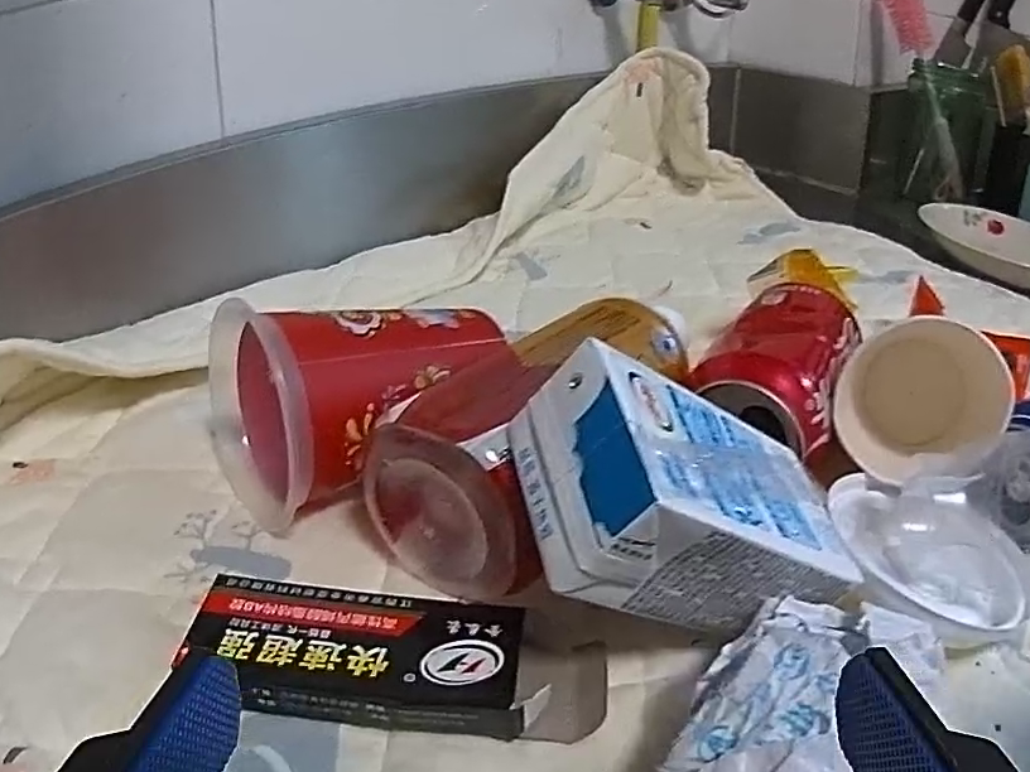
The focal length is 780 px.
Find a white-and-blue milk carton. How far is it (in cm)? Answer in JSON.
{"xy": [665, 502], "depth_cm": 18.5}
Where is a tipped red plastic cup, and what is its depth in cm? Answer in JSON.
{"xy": [343, 408], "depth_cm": 27.6}
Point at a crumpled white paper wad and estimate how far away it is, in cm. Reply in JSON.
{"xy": [766, 761], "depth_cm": 16.5}
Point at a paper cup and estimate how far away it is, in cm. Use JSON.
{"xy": [924, 401], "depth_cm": 29.6}
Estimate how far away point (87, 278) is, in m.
0.37
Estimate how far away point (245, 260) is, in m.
0.45
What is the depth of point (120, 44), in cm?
34.9
